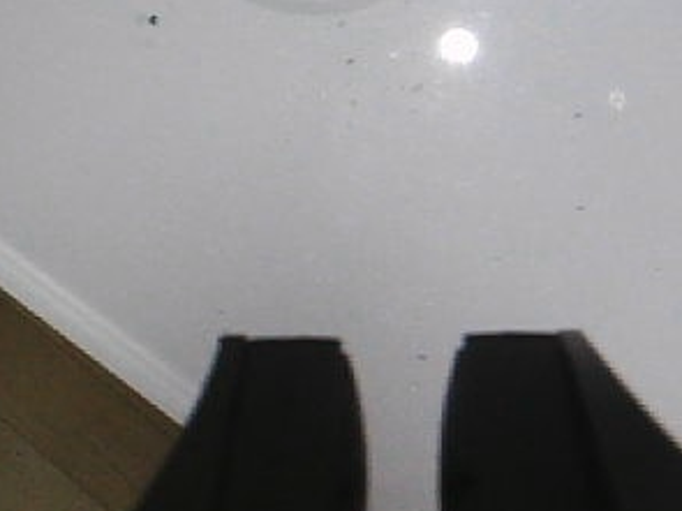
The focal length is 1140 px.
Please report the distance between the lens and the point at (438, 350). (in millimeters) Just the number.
327

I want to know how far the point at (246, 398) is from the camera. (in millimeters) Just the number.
104

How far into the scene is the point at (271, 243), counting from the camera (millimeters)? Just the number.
337

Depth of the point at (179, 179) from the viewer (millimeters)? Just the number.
344

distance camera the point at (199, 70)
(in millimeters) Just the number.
359

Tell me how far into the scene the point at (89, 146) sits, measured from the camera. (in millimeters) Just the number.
347

